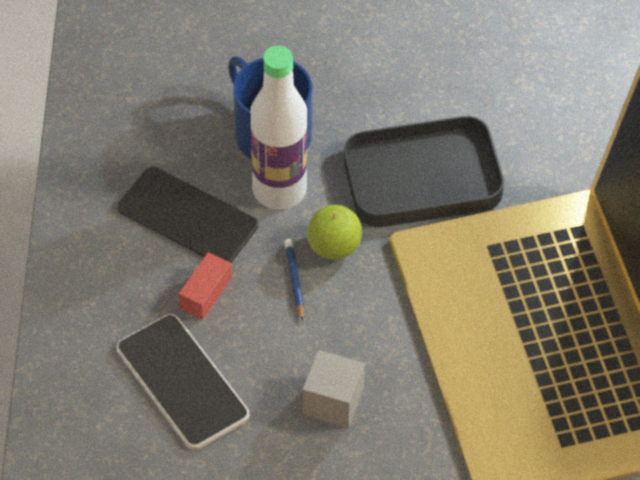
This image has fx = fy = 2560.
the laptop at (539, 323) depth value (centimetres) ... 274
the pen at (294, 276) depth estimate (centimetres) ... 278
the phone at (182, 381) distance from viewpoint (centimetres) ... 270
point (435, 166) z distance from camera (centimetres) ... 287
measured depth of the block at (205, 286) (centimetres) ... 274
point (474, 418) camera range (centimetres) ... 267
